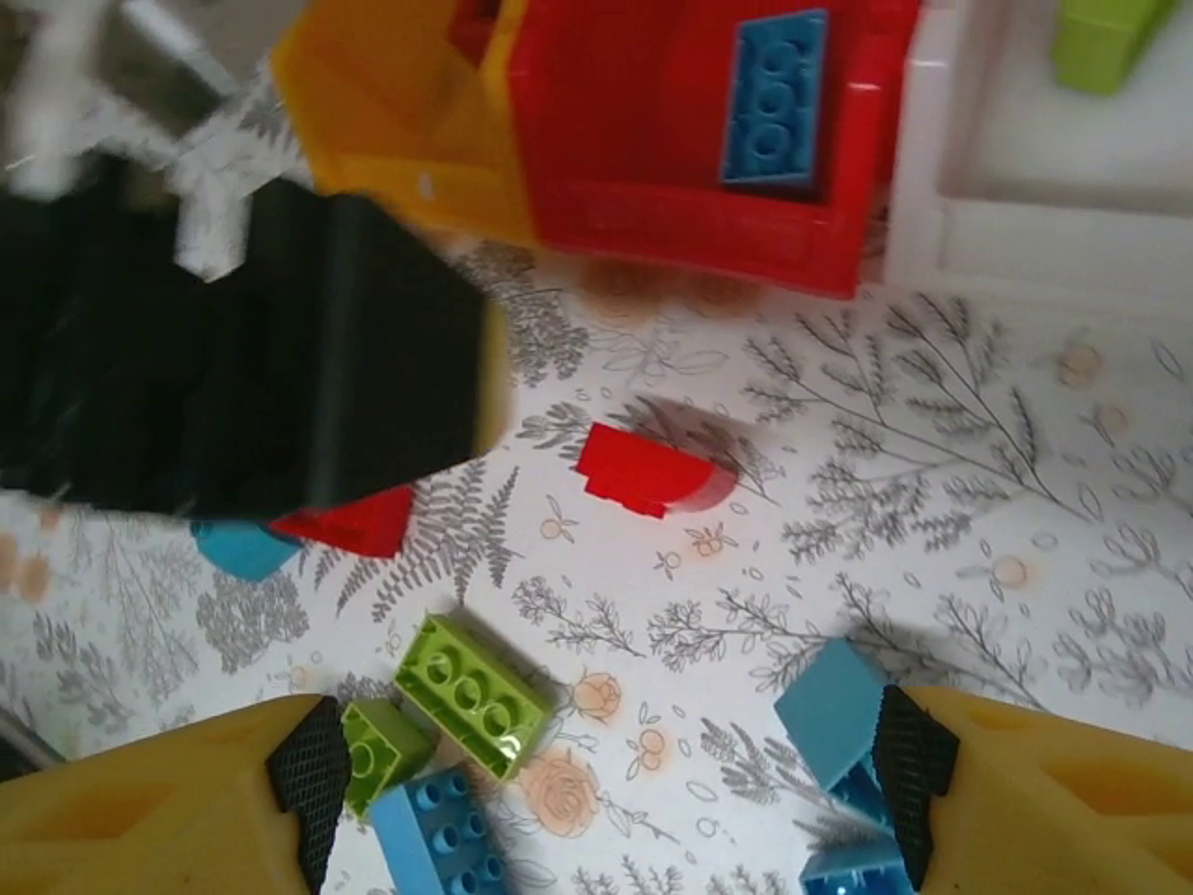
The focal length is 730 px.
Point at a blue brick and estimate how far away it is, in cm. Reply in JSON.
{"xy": [780, 51], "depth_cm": 25.8}
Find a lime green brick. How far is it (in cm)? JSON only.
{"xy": [450, 675], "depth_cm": 28.2}
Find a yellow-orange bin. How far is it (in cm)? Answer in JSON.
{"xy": [392, 84], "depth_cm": 33.4}
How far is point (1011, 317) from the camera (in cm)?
23.3
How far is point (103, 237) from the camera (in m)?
0.116
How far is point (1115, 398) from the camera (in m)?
0.217
